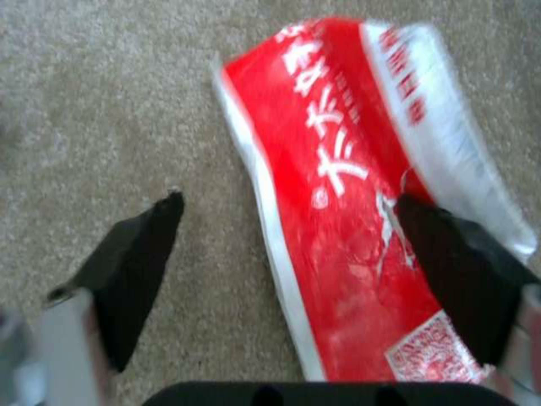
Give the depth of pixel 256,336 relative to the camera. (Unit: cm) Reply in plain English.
From the lens, pixel 256,336 is about 13.1 centimeters away.

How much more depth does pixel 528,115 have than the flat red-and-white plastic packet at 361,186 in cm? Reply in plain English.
From the viewpoint, pixel 528,115 is farther than the flat red-and-white plastic packet at 361,186 by approximately 6.1 centimeters.

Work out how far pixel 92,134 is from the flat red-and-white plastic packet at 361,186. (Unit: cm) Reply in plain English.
From pixel 92,134 to the flat red-and-white plastic packet at 361,186 it is 14.4 centimeters.

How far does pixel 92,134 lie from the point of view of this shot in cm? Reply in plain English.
Pixel 92,134 is at a depth of 15.1 centimeters.

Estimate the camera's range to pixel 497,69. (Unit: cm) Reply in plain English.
The depth of pixel 497,69 is 19.1 centimeters.

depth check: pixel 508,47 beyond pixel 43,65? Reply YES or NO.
YES

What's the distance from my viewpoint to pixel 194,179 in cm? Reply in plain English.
Along the camera's viewing axis, pixel 194,179 is 14.9 centimeters out.

